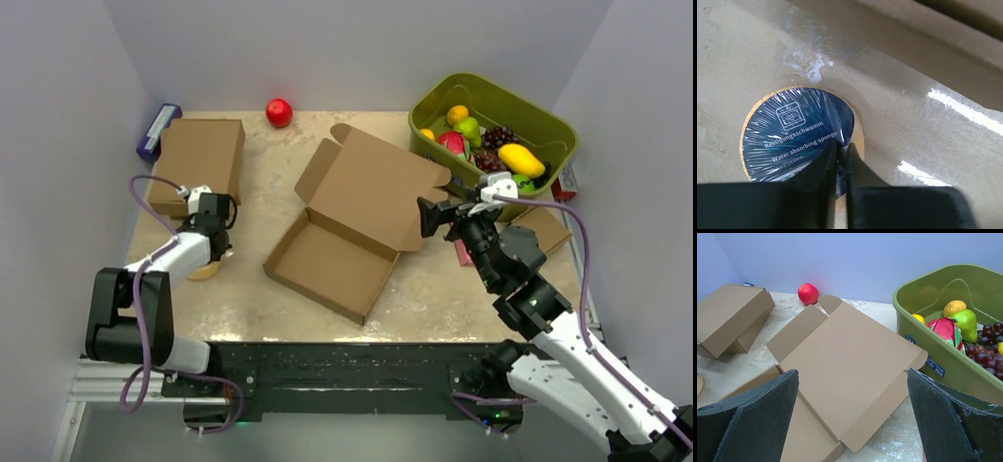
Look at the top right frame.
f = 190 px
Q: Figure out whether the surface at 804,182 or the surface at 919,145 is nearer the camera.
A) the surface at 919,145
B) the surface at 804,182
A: B
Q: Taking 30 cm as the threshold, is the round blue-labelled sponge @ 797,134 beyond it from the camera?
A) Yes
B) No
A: B
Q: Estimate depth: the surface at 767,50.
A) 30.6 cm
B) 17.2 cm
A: B
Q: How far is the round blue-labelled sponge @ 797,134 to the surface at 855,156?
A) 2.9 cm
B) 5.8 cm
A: B
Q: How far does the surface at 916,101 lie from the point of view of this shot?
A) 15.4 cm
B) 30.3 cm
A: A
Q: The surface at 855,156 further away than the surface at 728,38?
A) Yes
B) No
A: B
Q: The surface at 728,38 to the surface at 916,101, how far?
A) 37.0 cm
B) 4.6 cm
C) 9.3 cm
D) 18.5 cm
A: D
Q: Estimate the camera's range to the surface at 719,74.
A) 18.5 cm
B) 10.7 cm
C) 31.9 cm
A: A
